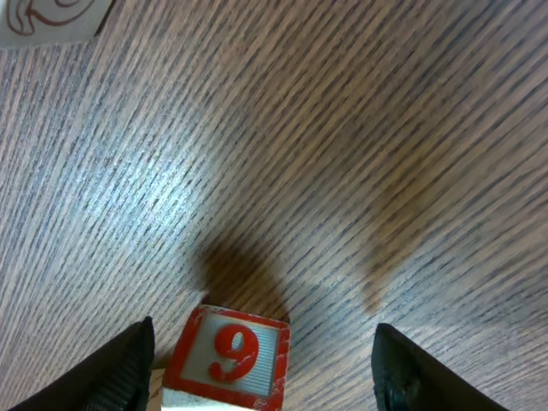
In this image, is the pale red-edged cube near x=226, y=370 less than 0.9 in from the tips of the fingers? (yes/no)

Yes

